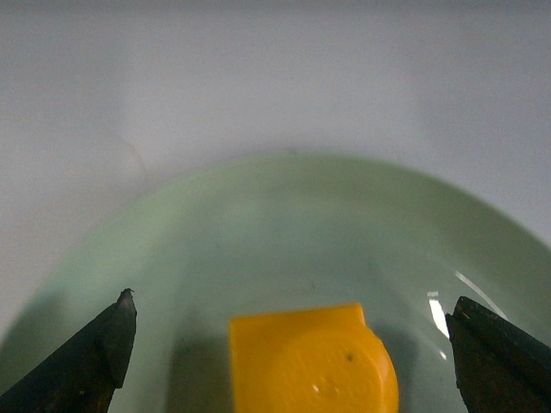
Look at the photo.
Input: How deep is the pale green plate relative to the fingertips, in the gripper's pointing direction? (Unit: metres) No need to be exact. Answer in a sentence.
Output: I'd say 0.04 meters.
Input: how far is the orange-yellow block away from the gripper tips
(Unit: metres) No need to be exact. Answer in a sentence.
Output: The orange-yellow block is 0.02 meters away.
